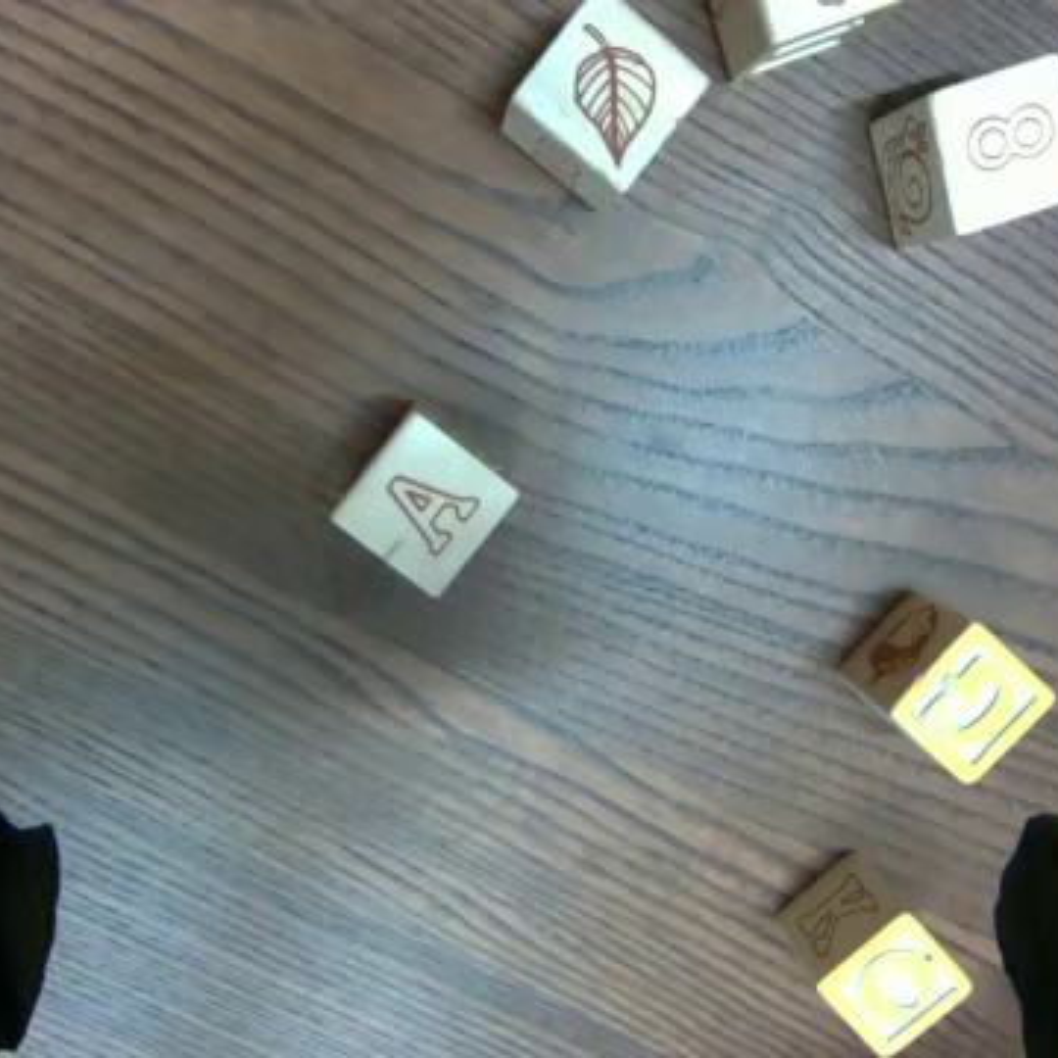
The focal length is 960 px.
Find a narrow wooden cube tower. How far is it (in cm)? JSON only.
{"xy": [883, 971], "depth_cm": 23.4}
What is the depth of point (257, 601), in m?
0.239
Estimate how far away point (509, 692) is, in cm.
24.7
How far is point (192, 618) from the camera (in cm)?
23.9
